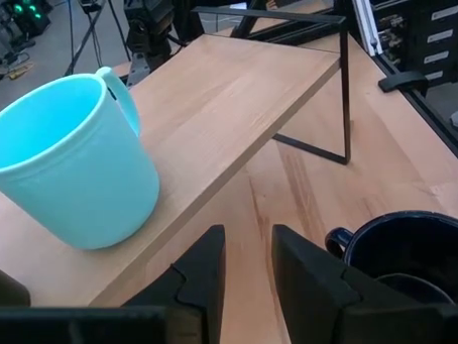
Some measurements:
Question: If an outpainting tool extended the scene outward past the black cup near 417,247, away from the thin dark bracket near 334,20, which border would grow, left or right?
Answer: Right

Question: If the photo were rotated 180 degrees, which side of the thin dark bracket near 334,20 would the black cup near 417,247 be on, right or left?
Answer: Left

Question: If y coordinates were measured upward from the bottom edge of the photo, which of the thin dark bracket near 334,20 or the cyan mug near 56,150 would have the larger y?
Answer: The thin dark bracket

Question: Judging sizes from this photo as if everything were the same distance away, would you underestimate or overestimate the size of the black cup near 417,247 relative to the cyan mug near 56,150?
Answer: Underestimate

